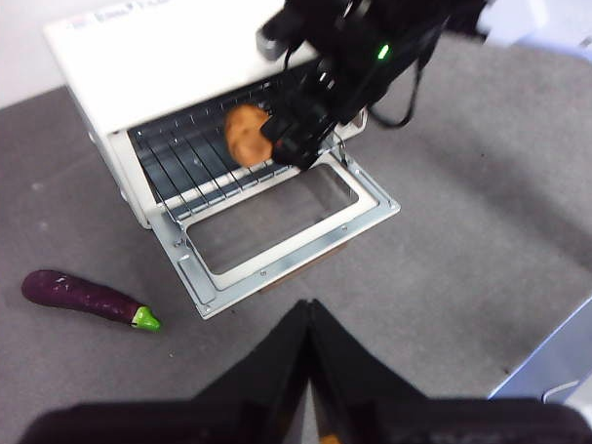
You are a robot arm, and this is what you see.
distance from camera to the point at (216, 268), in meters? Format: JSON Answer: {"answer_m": 0.579}
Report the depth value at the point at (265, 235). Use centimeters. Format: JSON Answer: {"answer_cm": 60.8}
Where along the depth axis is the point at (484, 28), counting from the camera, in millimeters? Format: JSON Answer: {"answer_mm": 338}
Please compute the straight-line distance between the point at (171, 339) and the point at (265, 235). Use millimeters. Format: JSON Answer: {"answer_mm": 179}
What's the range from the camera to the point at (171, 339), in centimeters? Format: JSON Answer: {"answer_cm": 52.7}
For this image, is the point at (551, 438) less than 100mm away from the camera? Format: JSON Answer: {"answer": true}
